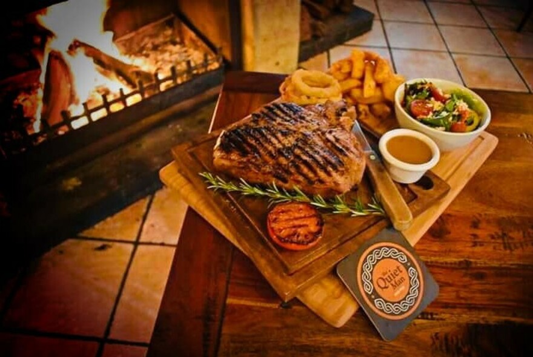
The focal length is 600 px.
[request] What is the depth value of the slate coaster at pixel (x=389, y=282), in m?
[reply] 0.636 meters
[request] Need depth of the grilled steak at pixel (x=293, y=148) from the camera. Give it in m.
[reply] 0.700 meters
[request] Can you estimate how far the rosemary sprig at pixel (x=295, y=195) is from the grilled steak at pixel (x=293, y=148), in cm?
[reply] 5.9 centimeters
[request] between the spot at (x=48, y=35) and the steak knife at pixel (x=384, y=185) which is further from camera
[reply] the spot at (x=48, y=35)
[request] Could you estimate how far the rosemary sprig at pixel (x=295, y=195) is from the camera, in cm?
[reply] 67.7 centimeters
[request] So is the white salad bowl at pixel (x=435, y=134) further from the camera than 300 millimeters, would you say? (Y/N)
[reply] Y
